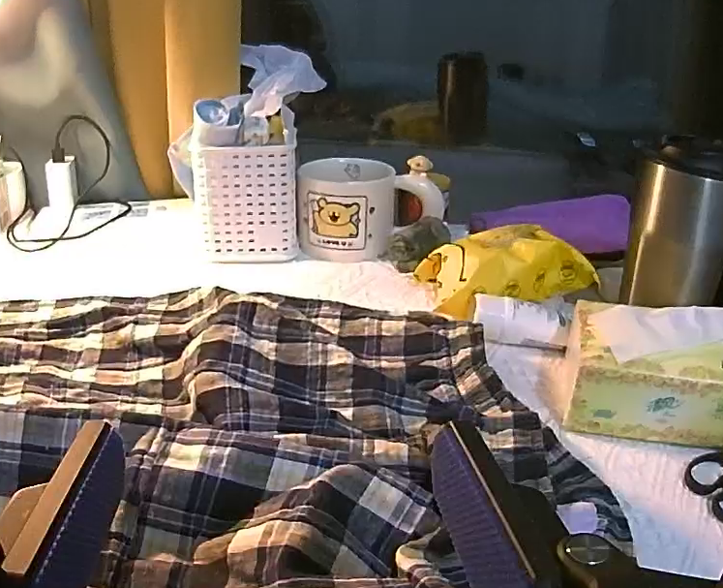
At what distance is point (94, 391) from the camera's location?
354mm

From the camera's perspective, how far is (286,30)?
2.335ft

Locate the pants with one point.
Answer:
[190, 415]

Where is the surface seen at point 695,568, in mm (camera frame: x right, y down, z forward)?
(178, 142, 252)

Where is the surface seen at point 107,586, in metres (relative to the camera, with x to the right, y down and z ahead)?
(-0.100, 0.122, 0.208)

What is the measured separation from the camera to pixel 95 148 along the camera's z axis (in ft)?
1.937

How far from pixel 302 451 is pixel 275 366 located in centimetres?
9.1

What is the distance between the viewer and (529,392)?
0.393m

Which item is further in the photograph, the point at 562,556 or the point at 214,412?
the point at 214,412

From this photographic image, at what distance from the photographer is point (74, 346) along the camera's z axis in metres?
0.403

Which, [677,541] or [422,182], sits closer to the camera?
[677,541]

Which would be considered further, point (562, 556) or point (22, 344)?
point (22, 344)

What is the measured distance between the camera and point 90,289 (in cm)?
49.3

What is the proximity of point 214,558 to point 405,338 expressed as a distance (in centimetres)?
22.0

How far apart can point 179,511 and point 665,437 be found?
0.939 feet

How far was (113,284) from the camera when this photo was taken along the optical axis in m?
0.504

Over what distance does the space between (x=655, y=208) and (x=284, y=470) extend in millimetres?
312

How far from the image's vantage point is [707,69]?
89.8 cm
